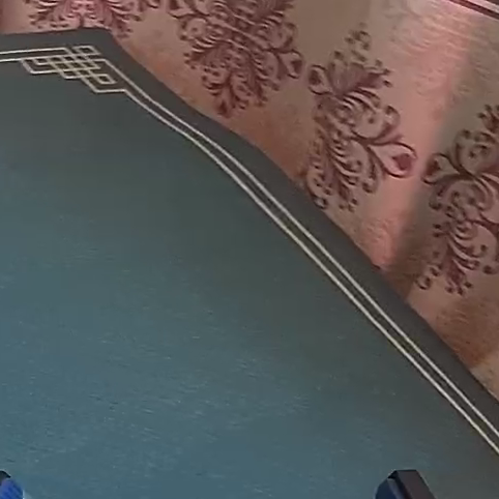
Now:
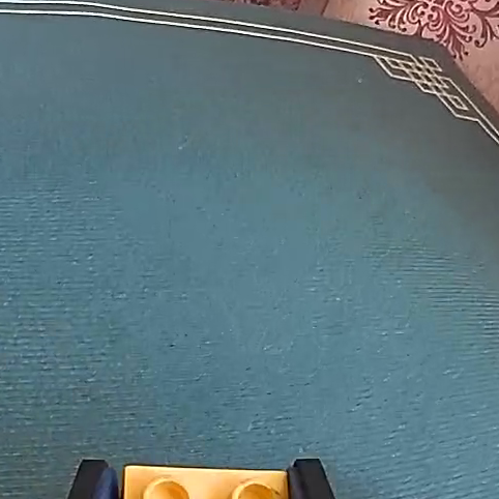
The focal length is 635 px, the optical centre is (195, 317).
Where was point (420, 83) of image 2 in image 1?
[65, 71]
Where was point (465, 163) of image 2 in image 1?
[87, 133]
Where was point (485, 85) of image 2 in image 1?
[148, 55]
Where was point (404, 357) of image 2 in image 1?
out of view
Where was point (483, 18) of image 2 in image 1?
out of view
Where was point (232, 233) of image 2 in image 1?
out of view
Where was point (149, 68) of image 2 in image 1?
out of view
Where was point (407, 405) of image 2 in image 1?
out of view
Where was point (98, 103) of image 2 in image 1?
out of view
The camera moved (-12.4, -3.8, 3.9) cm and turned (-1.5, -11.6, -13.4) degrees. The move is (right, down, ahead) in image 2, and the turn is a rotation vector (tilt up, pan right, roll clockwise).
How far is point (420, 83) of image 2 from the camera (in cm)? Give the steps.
Match in image 1: (65, 71)
Lens distortion: too large to triangulate
Estimated depth ≈ 42.0 cm
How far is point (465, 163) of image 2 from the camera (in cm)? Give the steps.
Match in image 1: (87, 133)
Lens distortion: too large to triangulate
Estimated depth ≈ 35.2 cm
